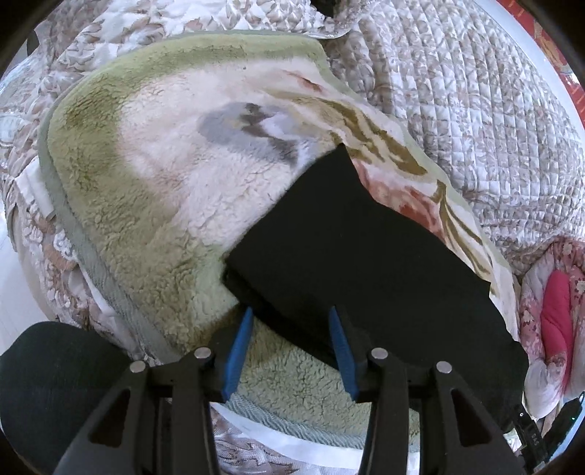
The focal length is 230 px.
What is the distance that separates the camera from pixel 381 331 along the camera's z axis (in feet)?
0.435

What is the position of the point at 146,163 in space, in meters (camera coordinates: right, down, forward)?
(-0.086, -0.053, 0.108)

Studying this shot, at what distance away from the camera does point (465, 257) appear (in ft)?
0.903

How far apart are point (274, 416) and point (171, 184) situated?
13.9 centimetres

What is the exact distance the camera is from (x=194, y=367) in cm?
6.5

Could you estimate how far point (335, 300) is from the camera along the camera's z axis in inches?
4.97

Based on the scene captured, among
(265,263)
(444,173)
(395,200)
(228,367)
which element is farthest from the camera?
(444,173)

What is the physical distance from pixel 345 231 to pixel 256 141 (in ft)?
0.286

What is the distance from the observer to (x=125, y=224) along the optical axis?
91 millimetres

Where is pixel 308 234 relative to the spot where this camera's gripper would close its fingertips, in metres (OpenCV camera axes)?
(0.012, -0.044, 0.003)

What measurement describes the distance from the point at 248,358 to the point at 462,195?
0.546m

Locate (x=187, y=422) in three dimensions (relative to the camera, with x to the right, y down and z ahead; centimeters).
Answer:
(-2.7, 4.7, 4.3)

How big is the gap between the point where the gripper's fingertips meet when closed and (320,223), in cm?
5.6

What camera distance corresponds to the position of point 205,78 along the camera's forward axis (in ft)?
0.473

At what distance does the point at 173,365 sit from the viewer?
0.226 ft

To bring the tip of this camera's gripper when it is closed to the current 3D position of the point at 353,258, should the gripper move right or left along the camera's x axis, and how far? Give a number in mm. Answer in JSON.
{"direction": "right", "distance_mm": 43}

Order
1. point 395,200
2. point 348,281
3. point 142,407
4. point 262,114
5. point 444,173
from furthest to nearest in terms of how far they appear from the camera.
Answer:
point 444,173 > point 395,200 > point 262,114 > point 348,281 > point 142,407

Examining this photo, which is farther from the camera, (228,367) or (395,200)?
(395,200)

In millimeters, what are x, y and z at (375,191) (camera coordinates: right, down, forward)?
(97, -66, 232)

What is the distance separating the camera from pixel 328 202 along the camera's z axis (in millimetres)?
151

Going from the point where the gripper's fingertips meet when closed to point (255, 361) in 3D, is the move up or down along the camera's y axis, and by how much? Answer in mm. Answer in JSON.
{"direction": "down", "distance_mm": 22}

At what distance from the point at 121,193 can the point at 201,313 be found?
3.12 inches

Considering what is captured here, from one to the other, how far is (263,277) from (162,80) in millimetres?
168

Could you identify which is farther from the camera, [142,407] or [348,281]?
[348,281]

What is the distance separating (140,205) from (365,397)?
0.133 m

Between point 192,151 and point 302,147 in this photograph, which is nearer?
point 192,151

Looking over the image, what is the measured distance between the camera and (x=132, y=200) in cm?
9.7
